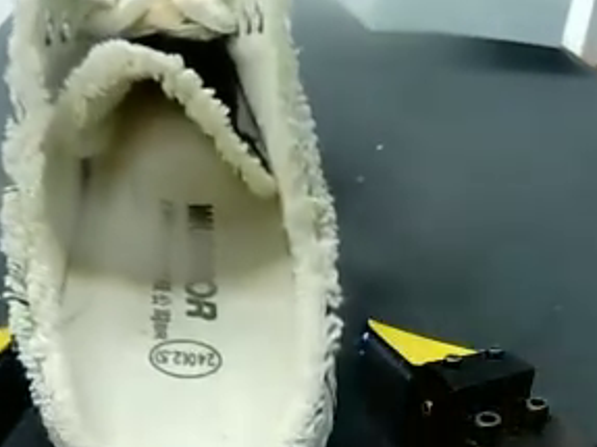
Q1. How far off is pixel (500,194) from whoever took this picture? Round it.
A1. I'd say 22 centimetres.

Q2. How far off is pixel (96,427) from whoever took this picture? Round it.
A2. I'd say 8 centimetres.

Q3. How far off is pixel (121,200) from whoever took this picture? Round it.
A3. I'd say 13 centimetres.

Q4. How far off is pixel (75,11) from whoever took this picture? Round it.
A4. I'd say 12 centimetres.

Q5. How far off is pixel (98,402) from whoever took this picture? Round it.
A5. I'd say 8 centimetres.

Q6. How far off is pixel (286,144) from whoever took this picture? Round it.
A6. I'd say 11 centimetres.

